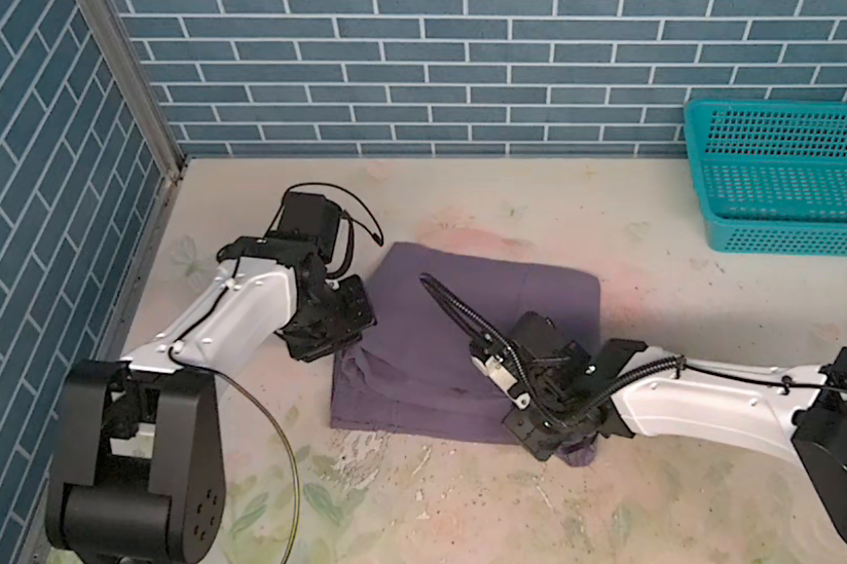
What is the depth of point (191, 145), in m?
1.253
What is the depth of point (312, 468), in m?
0.907
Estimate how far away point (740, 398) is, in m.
0.560
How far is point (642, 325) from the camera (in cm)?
103.8
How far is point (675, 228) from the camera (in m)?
1.159
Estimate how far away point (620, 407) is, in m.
0.648
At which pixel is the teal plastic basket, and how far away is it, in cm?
(809, 155), 122.8 cm
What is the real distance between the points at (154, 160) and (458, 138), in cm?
49.6
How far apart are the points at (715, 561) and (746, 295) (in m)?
0.380
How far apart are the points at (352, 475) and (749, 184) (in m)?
0.745
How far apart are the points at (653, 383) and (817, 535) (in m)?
0.402
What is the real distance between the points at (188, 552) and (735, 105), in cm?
97.1
